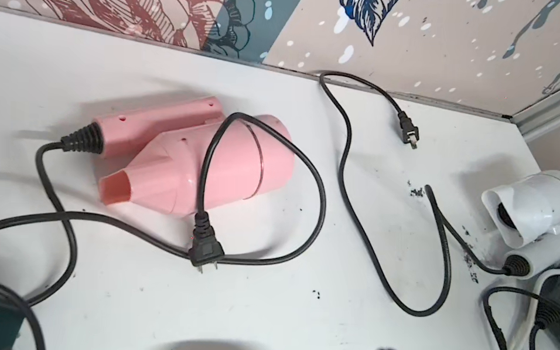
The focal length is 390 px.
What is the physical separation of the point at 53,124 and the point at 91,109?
0.122 feet

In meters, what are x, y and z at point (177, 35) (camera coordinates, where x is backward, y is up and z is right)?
(-0.432, 0.151, -0.119)

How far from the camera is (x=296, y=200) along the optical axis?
1.378ft

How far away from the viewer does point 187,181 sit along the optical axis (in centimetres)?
28.5

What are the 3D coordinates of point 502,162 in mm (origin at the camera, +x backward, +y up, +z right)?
(-703, 23, 333)

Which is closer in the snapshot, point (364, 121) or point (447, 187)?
point (364, 121)

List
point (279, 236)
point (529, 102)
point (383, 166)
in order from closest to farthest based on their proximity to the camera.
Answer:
point (279, 236), point (383, 166), point (529, 102)

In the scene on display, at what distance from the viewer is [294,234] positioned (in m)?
0.400

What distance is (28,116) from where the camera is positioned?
11.21 inches

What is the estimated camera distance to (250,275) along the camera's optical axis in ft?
1.156

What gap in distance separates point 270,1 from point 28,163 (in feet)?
0.989

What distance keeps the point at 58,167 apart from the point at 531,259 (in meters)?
0.550

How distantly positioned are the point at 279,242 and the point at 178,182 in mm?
138

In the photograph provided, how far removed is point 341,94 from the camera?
1.787 feet

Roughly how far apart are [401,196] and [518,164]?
12.37 inches

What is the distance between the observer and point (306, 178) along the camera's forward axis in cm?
44.3

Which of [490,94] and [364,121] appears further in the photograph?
[490,94]

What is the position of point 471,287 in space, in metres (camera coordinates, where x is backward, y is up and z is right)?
(-0.521, -0.118, 0.211)

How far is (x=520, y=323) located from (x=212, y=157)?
44.3 cm

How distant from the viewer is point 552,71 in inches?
28.80

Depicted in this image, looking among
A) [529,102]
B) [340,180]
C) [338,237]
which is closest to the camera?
[338,237]

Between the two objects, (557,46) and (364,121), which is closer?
(364,121)

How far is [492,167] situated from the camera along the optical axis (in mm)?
680
